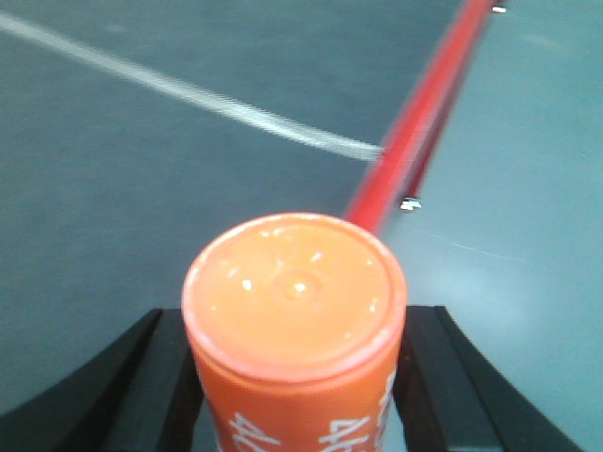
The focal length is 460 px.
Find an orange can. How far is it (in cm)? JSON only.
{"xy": [295, 292], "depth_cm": 9.5}
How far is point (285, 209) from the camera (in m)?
0.53
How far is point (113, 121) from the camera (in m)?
0.61
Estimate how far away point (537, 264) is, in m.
1.59
